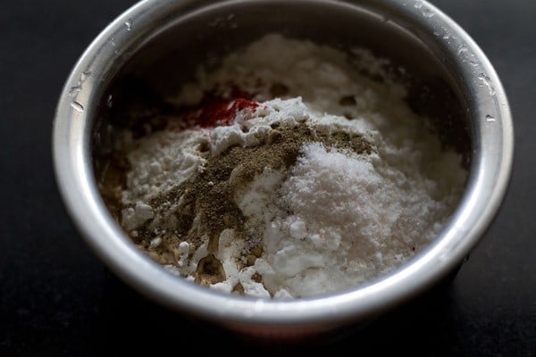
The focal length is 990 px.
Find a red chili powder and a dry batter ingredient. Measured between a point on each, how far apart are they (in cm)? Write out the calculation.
Red chili powder: pixel (219, 108), depth ~ 32.9 cm
Dry batter ingredient: pixel (287, 176), depth ~ 29.8 cm
Difference across the image ~ 3.1 cm
Depth difference = 32.9 - 29.8 = 3.1 cm
Straight-line distance = sqrt(difference across the image**2 + depth difference**2) = sqrt(3.1**2 + 3.1**2) = 4.4 cm
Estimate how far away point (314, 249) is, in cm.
29.0
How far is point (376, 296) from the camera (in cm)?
25.8
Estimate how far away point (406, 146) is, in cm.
32.1
